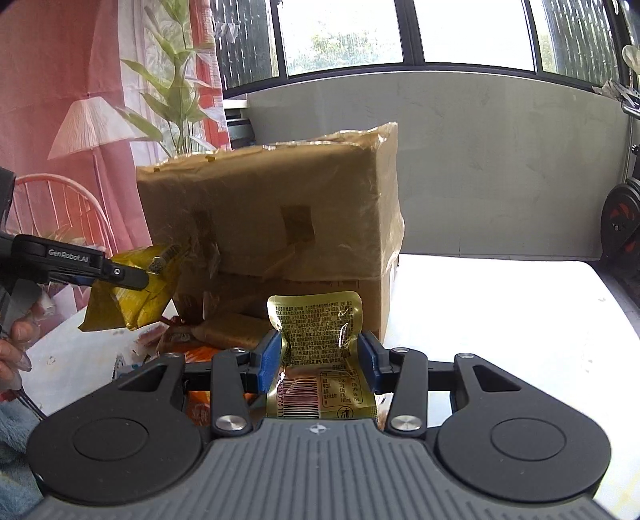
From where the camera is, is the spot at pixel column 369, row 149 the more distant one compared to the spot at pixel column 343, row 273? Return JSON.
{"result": false}
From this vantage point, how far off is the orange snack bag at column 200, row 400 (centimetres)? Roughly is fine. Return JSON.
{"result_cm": 18}
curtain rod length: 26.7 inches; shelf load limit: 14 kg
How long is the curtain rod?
The curtain rod is 26.7 inches long.
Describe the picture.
A gripper's jaws are around a small gold packet on a white table, with a taped cardboard box behind it and another handheld gripper with a yellow packet at the left.
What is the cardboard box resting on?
The cardboard box is on a white table.
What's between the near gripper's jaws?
A small gold packet with printed text and a barcode is between the jaws.
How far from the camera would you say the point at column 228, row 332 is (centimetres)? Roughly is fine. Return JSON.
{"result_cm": 30}
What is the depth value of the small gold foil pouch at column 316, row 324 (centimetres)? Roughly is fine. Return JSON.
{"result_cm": 14}
